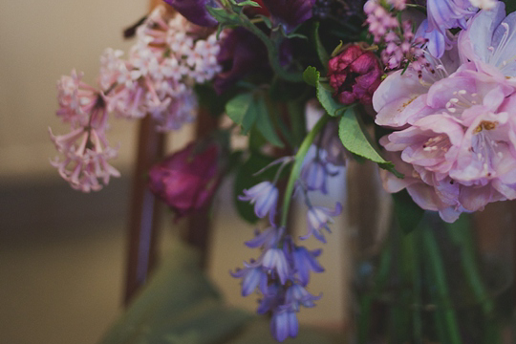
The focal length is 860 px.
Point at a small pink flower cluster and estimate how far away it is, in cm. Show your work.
Position in the image: (132, 94)
Endpoints: (55, 166), (203, 29)
Size in the image = √((203 − 55)² + (166 − 29)²) = 202 px
True size ≈ 12.4 cm
Depth = focal length × true size / size in the image = 860 × 12.4 / 202 = 52.8 cm
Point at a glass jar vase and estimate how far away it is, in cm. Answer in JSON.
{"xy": [429, 305], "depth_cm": 59.9}
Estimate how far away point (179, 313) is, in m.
0.70
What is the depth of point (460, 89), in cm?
44.1
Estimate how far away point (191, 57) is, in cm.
51.3
